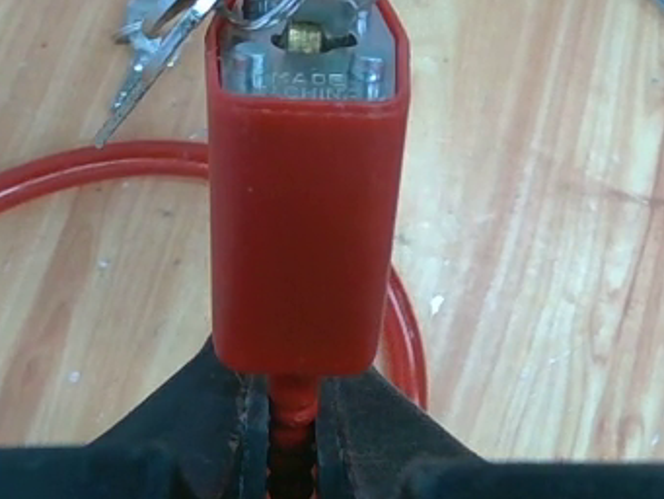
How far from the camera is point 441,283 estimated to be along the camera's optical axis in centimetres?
31.0

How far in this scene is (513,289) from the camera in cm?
31.4

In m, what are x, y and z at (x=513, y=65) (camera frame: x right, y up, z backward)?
(0.070, 0.072, -0.328)

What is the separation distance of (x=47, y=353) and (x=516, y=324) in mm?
167

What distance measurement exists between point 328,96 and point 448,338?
0.246 m

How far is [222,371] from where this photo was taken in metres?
0.104

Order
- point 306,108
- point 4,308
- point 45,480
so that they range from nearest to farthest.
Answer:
point 45,480 → point 306,108 → point 4,308

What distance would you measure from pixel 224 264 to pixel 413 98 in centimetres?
25.4

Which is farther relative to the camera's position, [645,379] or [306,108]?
[645,379]

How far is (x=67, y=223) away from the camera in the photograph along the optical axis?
11.61 inches

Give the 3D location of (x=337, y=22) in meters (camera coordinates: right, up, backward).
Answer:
(0.000, 0.021, -0.077)

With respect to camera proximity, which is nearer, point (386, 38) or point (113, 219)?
point (386, 38)

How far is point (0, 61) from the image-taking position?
0.987 ft

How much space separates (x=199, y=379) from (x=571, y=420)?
0.773ft

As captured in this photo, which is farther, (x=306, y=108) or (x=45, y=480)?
(x=306, y=108)

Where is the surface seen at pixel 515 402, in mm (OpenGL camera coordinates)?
(65, -54, -307)

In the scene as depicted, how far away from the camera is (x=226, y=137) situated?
0.070m

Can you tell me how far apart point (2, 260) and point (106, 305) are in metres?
0.039

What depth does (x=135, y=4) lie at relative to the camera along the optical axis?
0.307m

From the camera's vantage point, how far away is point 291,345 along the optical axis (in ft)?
0.269

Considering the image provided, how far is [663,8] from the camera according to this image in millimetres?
340

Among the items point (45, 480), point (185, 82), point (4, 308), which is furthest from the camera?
point (185, 82)

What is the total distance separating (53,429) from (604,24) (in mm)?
259
